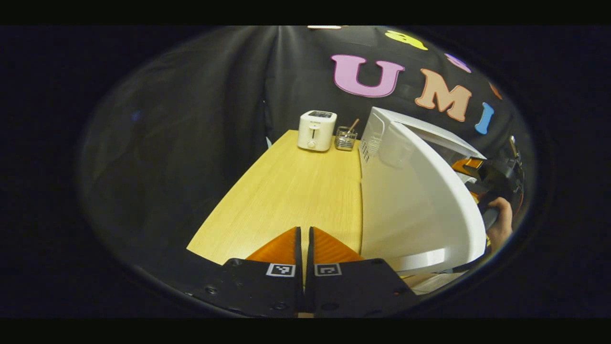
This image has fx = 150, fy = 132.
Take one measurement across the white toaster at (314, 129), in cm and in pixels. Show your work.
Physical size ≈ 12.2 cm
Edge pixels: (298, 127), (332, 132)
Size in pixels = √((332 − 298)² + (132 − 127)²) = 34 px
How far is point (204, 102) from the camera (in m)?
0.346
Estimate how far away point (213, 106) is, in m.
0.388
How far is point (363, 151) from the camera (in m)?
0.503
